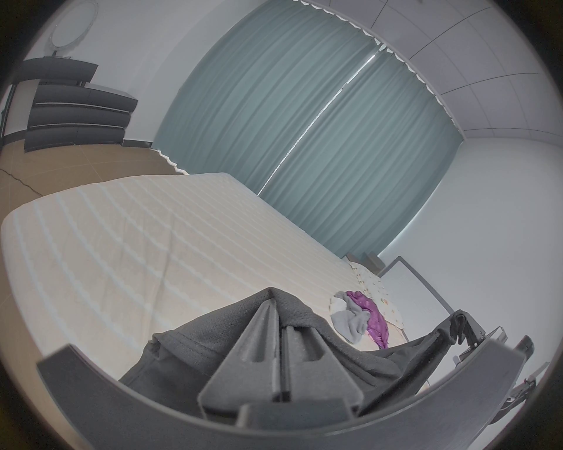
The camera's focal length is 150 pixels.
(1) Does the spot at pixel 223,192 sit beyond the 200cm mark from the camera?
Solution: nope
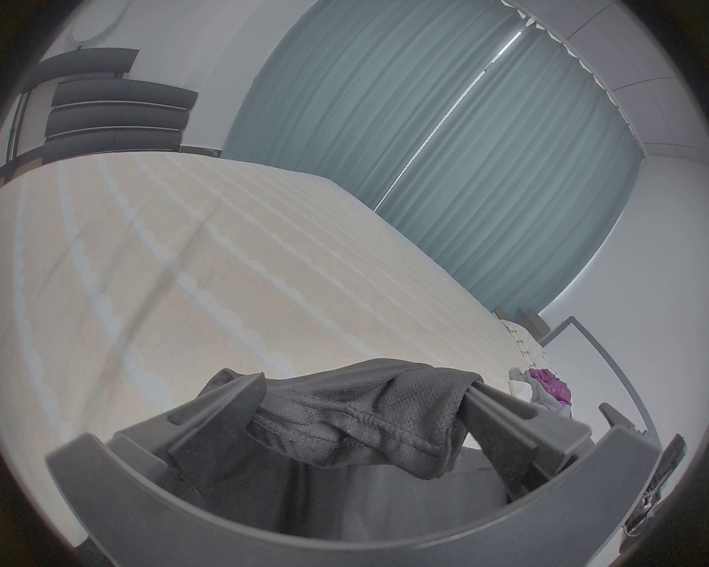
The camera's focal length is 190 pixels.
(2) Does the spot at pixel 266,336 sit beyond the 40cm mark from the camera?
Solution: nope
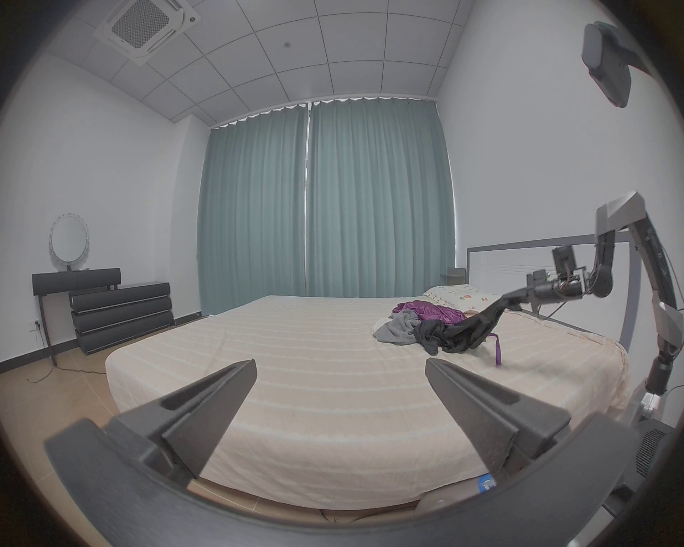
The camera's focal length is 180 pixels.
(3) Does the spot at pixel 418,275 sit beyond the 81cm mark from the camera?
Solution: yep
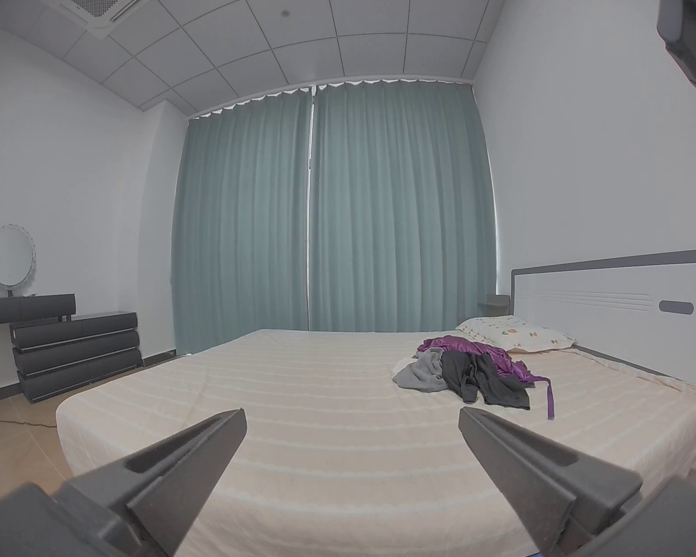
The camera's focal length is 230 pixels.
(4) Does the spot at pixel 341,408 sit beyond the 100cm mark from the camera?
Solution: nope
